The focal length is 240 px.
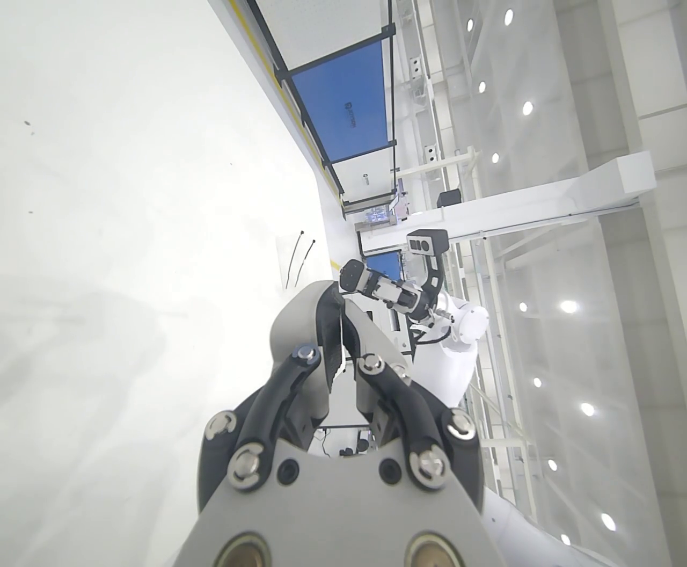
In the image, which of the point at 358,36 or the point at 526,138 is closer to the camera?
the point at 358,36

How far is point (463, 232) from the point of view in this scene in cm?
292.6

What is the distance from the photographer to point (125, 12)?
19.2 cm

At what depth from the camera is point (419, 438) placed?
0.06 metres

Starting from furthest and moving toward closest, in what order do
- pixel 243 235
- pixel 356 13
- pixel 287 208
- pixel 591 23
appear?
1. pixel 591 23
2. pixel 356 13
3. pixel 287 208
4. pixel 243 235

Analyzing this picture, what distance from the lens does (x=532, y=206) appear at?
2594 millimetres

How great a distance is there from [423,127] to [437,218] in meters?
1.95

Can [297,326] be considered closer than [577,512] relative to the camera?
Yes

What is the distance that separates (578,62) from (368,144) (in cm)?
233.8

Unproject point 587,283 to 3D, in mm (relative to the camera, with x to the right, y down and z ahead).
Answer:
(2853, -20, 2683)

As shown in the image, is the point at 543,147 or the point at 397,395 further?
the point at 543,147

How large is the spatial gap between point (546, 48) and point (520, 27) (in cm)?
57.1

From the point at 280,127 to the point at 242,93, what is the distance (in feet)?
0.49

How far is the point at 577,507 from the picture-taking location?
3142mm

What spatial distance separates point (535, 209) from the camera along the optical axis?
2.58m

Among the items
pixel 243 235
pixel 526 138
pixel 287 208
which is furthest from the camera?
pixel 526 138

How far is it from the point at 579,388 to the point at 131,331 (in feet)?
14.32

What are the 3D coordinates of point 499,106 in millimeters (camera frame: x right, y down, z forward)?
(2357, -2533, 3391)

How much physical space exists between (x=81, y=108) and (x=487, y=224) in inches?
132.06

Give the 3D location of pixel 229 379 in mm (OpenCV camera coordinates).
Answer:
(-111, 102, 256)

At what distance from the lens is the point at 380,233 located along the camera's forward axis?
3.40m

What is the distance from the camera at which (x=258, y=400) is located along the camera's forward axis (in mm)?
74

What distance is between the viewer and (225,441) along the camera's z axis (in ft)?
0.22
